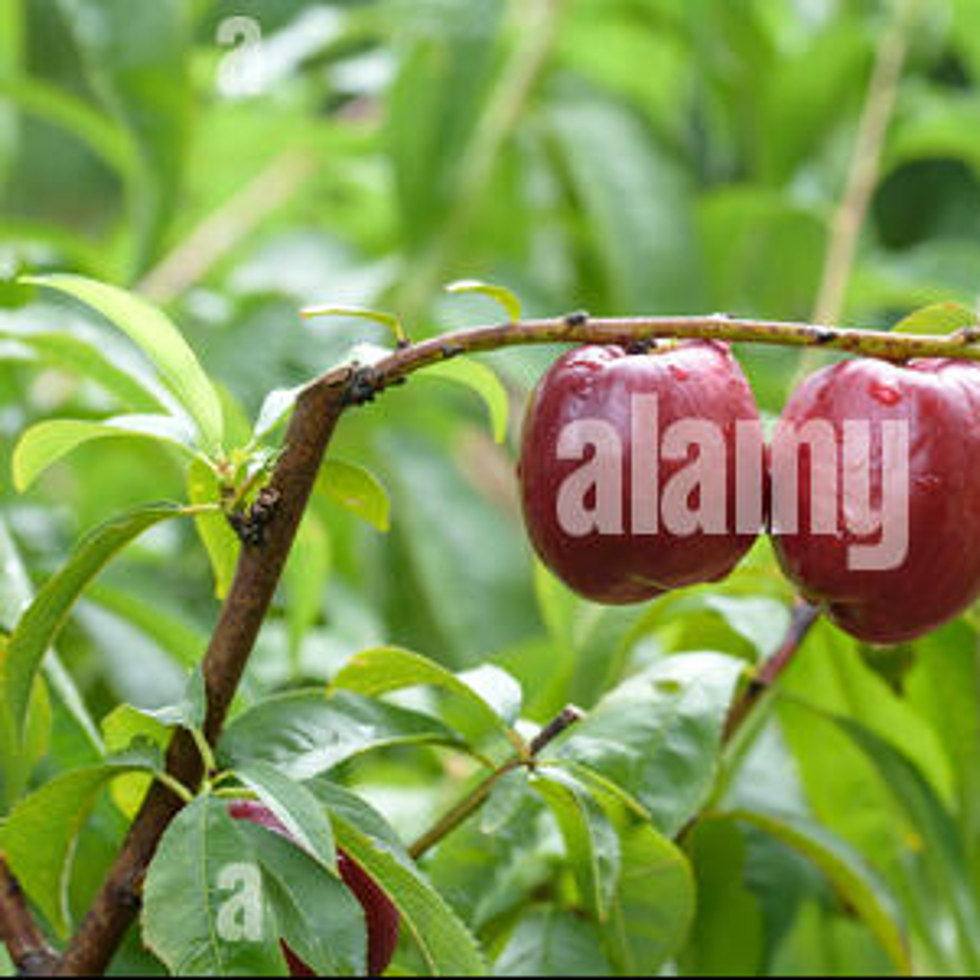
Tell me how far into the scene the ripe red fruit at pixel (932, 490) sits, measured from the camera. (Unit: centimeters) Round it. Return JSON. Answer: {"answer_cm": 56}
